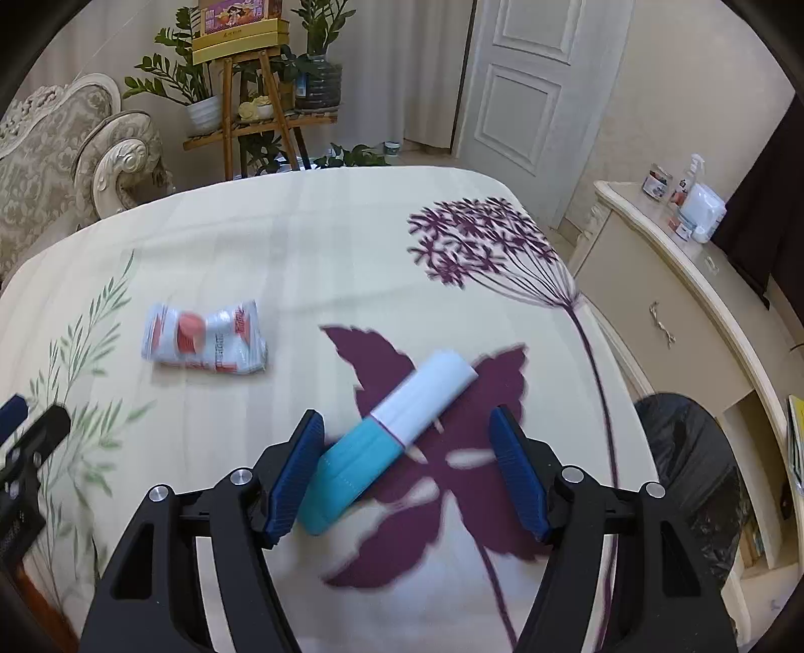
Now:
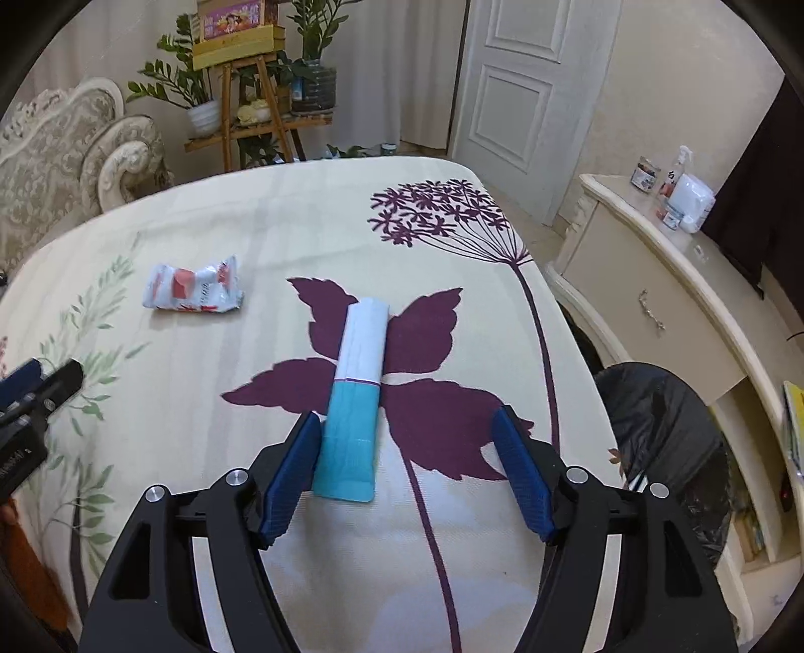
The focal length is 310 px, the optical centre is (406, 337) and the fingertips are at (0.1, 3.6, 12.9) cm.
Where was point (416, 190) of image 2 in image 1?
[456, 212]
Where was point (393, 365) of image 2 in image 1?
[460, 443]
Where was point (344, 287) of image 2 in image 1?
[392, 342]
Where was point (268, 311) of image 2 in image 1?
[300, 369]
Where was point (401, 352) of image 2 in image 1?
[467, 427]
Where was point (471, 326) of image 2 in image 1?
[539, 393]
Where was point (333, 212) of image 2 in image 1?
[364, 237]
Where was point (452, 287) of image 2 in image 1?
[515, 342]
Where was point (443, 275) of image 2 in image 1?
[499, 325]
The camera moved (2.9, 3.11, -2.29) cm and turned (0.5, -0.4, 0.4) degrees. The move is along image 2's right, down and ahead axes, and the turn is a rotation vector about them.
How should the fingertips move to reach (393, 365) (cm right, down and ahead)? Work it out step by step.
In image 1: (460, 443)
Lens distortion: small
Corrected for the turn = (460, 443) rotated by (-0.5, 0.4, -0.4) degrees = (463, 446)
Disparity in y = 446 - 365 = 81 px
Pixels from centre = 446 - 337 = 109 px
Depth = (focal length × move down - pixels from centre × move ahead) / disparity = (310 × 3.11 - 109 × (-2.29)) / 81 = (964.1 - (-249.61)) / 81 = 1213.71 / 81 = 15.0 cm
Right of the camera = (x - centre x) × depth / focal length = (393 - 406) × 15.0 / 310 = -0.6 cm
Down from the camera = (y - centre y) × depth / focal length = (365 - 337) × 15.0 / 310 = 1.4 cm
Offset = (right, down, depth) - fingertips = (-0.6, 1.4, 15.0) - (0.1, 3.6, 12.9) = (-0.7, -2.2, 2.1) cm
Between the fingers? no
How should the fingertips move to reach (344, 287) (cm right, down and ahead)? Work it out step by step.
In image 1: (392, 342)
Lens distortion: small
Corrected for the turn = (392, 342) rotated by (-0.5, 0.4, -0.4) degrees = (394, 345)
Disparity in y = 345 - 287 = 58 px
Pixels from centre = 345 - 337 = 8 px
Depth = (focal length × move down - pixels from centre × move ahead) / disparity = (310 × 3.11 - 8 × (-2.29)) / 58 = (964.1 - (-18.32)) / 58 = 982.42 / 58 = 16.9 cm
Right of the camera = (x - centre x) × depth / focal length = (344 - 406) × 16.9 / 310 = -3.4 cm
Down from the camera = (y - centre y) × depth / focal length = (287 - 337) × 16.9 / 310 = -2.7 cm
Offset = (right, down, depth) - fingertips = (-3.4, -2.7, 16.9) - (0.1, 3.6, 12.9) = (-3.5, -6.3, 4.0) cm
Between the fingers? no
